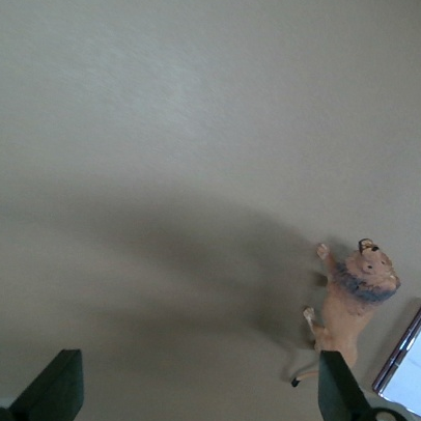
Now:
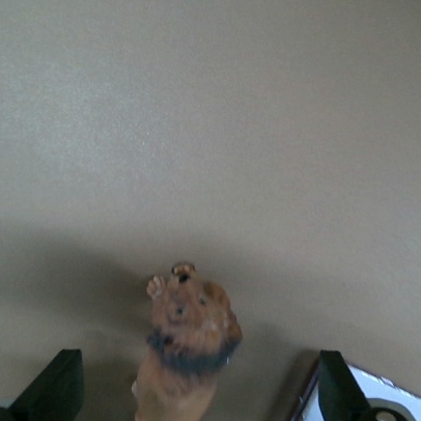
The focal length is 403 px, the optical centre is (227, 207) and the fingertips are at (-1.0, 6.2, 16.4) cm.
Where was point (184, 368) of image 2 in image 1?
[367, 299]
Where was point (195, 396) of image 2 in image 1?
[365, 317]
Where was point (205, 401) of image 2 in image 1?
[367, 321]
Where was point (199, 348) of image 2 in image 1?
[385, 287]
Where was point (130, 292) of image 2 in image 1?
[304, 252]
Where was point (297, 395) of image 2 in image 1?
[406, 328]
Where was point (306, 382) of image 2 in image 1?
[413, 319]
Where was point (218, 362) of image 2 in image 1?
[387, 297]
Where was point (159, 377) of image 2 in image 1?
[344, 304]
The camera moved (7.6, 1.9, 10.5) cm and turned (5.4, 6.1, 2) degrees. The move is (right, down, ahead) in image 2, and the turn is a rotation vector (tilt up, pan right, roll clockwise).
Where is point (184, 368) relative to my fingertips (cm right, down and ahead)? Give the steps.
Match in image 1: (367, 299)
Lens distortion: small
With the camera's turn undone = (367, 299) rotated by (-5.4, -6.1, -2) degrees = (327, 332)
Disparity in x = 327 - 184 = 143 px
Pixels from centre = 327 - 227 = 100 px
Depth = (focal length * move right - pixels from centre * move ahead) / disparity = (403 * 7.6 - 100 * 10.5) / 143 = (3062.8 - 1050) / 143 = 2012.8 / 143 = 14.1 cm
Right of the camera = (x - centre x) * depth / focal length = (184 - 227) * 14.1 / 403 = -1.5 cm
Down from the camera = (y - centre y) * depth / focal length = (368 - 207) * 14.1 / 403 = 5.6 cm
Offset = (right, down, depth) - fingertips = (-1.5, 5.6, 14.1) - (-1.0, 6.2, 16.4) = (-0.5, -0.6, -2.3) cm
Between the fingers? yes
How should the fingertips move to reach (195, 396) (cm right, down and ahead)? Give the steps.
Match in image 1: (365, 317)
Lens distortion: small
With the camera's turn undone = (365, 317) rotated by (-5.4, -6.1, -2) degrees = (326, 351)
Disparity in x = 326 - 195 = 131 px
Pixels from centre = 326 - 227 = 99 px
Depth = (focal length * move right - pixels from centre * move ahead) / disparity = (403 * 7.6 - 99 * 10.5) / 131 = (3062.8 - 1039.5) / 131 = 2023.3 / 131 = 15.4 cm
Right of the camera = (x - centre x) * depth / focal length = (195 - 227) * 15.4 / 403 = -1.2 cm
Down from the camera = (y - centre y) * depth / focal length = (396 - 207) * 15.4 / 403 = 7.2 cm
Offset = (right, down, depth) - fingertips = (-1.2, 7.2, 15.4) - (-1.0, 6.2, 16.4) = (-0.2, 1.0, -1.0) cm
Between the fingers? yes
